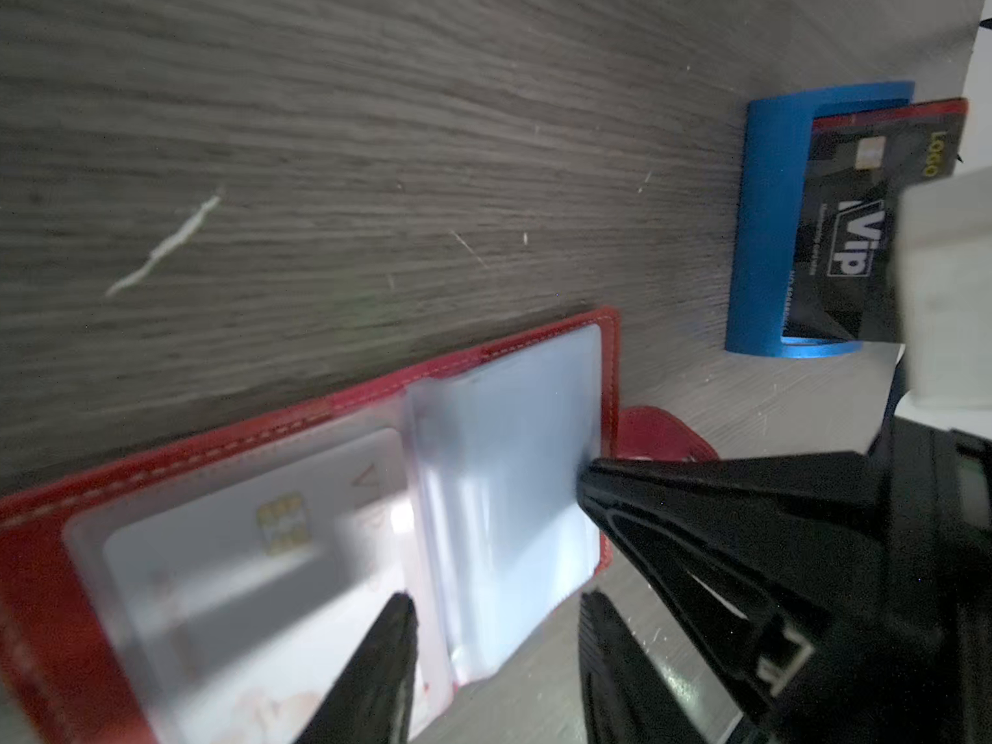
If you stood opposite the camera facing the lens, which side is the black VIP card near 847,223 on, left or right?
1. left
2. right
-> 1.
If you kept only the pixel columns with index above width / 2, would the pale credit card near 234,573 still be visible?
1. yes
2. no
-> 2.
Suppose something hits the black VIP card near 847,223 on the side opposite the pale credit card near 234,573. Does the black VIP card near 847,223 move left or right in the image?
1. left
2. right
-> 1.
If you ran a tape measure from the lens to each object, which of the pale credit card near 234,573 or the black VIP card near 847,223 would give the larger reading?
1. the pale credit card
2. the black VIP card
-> 2.
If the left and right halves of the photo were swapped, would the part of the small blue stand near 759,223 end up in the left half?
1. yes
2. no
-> 1.
